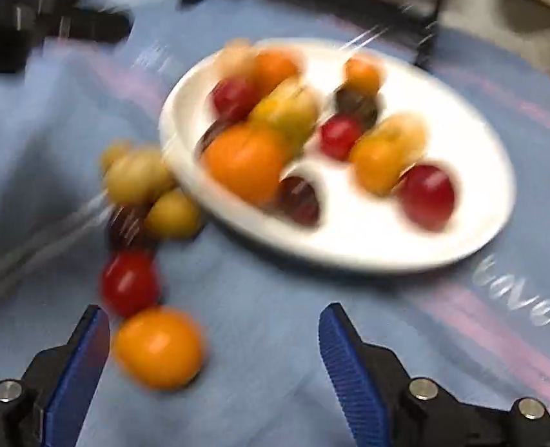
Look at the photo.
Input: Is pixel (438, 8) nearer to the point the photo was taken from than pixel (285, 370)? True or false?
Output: false
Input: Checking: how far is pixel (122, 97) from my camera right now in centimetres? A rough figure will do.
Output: about 30 centimetres
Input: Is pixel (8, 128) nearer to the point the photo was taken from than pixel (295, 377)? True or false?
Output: false
